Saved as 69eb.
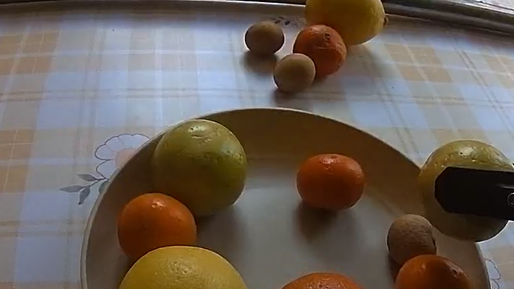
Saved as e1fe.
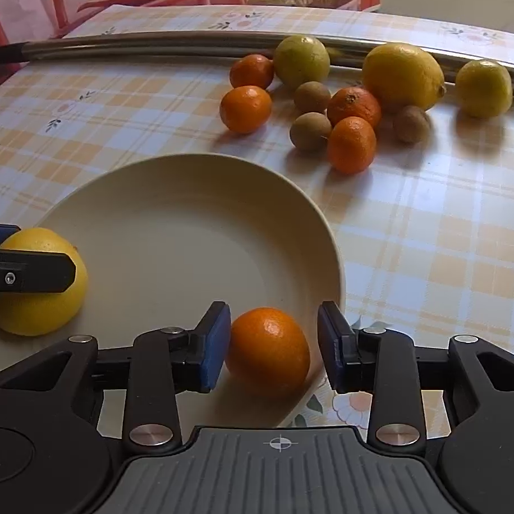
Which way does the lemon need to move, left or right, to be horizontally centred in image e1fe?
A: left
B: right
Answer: A: left
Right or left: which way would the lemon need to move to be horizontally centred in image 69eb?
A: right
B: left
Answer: A: right
